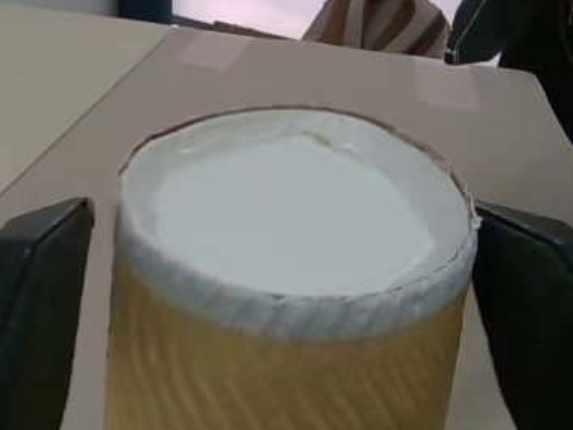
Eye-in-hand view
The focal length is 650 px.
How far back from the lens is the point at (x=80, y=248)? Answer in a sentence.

The depth is 9.3cm.

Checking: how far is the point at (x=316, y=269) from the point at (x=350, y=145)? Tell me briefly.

Estimated: 3.8cm.

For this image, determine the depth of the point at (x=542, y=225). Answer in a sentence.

That's 8.6cm.

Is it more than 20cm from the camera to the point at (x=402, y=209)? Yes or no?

no

